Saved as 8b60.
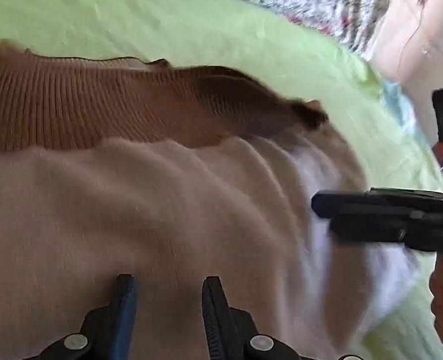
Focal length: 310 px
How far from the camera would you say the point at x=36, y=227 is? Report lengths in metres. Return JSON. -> {"result_m": 0.115}
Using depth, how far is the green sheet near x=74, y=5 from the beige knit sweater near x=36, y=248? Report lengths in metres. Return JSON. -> {"result_m": 0.275}
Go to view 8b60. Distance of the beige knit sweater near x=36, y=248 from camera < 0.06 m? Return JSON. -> {"result": false}
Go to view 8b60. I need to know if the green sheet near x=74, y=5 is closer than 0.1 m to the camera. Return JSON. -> {"result": false}
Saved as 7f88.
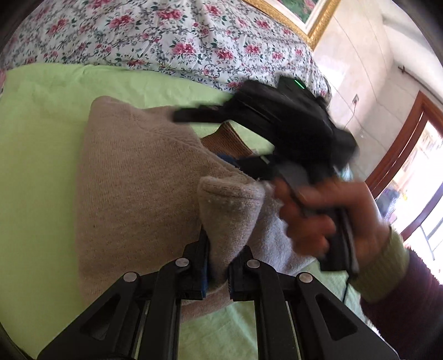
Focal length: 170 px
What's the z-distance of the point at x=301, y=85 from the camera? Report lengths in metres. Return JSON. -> {"result_m": 0.156}
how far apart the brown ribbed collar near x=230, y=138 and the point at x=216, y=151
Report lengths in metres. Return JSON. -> {"result_m": 0.043}
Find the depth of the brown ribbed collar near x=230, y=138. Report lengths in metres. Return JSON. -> {"result_m": 0.326}
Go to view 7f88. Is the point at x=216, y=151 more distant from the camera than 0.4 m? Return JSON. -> {"result": false}
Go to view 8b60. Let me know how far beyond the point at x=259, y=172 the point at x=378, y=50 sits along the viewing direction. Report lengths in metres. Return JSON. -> {"result_m": 1.029}
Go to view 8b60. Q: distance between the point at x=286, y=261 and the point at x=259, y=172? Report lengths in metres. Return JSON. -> {"result_m": 0.061}
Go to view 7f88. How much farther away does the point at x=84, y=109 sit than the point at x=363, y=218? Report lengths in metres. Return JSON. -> {"result_m": 0.134}
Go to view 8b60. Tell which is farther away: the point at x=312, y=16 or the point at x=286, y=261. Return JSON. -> {"result": "point at x=312, y=16"}
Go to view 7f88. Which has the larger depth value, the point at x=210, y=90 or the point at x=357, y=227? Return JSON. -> {"result": "point at x=210, y=90"}
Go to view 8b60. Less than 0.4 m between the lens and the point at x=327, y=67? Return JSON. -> {"result": false}
